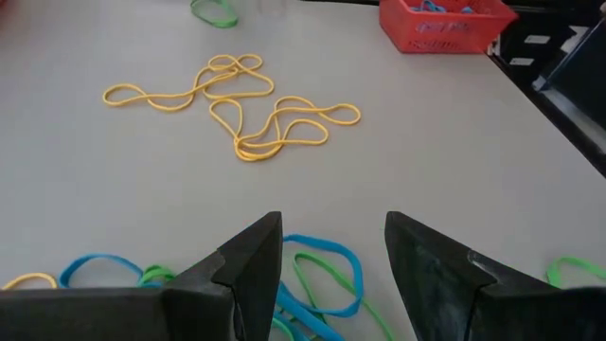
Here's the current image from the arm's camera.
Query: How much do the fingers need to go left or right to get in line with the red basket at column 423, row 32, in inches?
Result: 5.3in right
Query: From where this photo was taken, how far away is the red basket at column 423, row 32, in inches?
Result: 14.8in
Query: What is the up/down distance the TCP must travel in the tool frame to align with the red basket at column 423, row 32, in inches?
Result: 3.5in up
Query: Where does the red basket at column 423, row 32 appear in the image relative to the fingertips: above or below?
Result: above
